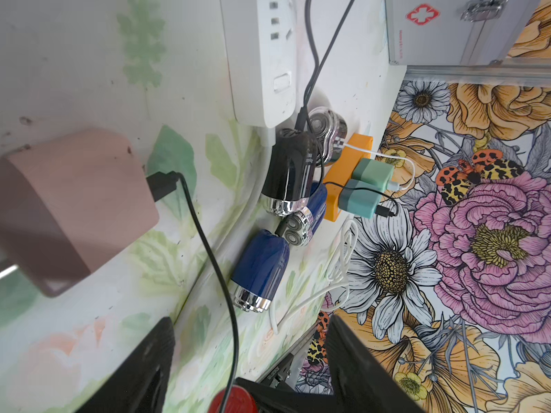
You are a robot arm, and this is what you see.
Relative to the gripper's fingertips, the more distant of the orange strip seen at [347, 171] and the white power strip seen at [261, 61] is the orange strip.
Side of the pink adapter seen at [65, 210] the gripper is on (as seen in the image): right
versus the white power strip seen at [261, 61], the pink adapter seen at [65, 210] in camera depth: closer
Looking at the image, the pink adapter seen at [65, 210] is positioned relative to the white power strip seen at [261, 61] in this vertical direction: down.
